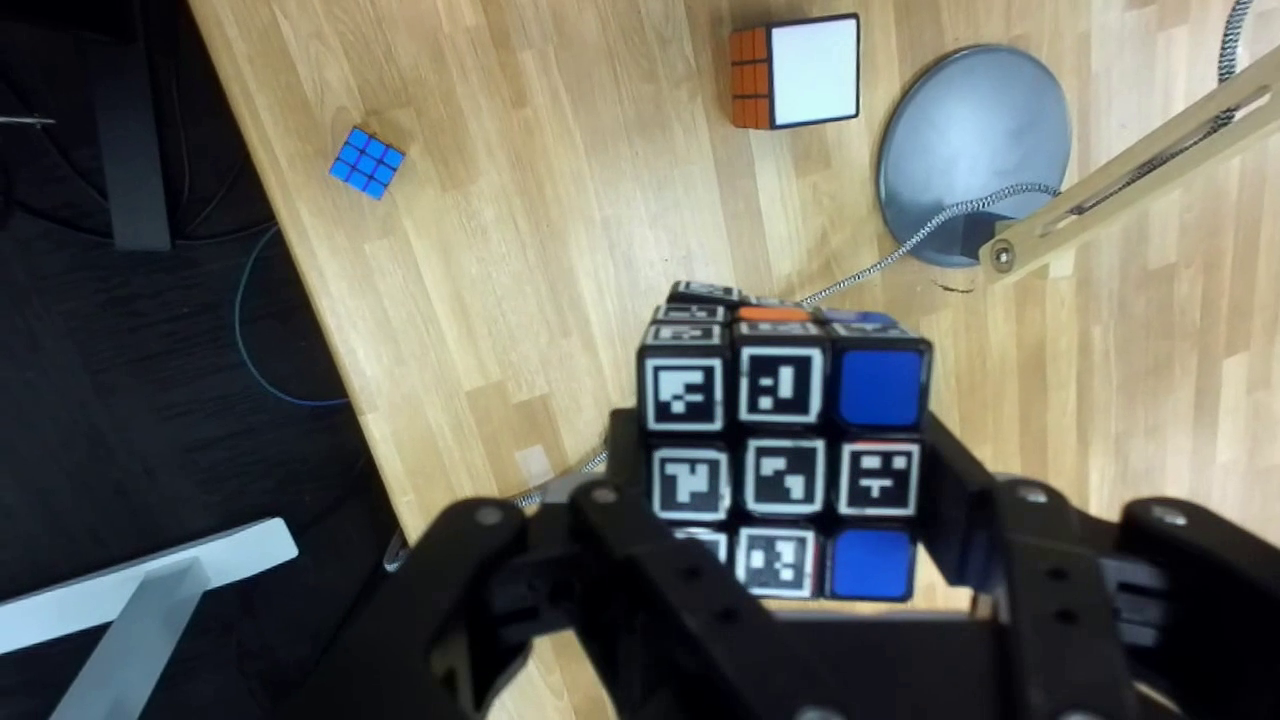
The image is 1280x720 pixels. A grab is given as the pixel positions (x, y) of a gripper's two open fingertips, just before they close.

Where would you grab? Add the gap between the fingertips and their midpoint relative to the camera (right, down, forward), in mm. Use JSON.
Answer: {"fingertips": [[327, 133], [410, 186]], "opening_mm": 50, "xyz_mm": [-151, -114, 411]}

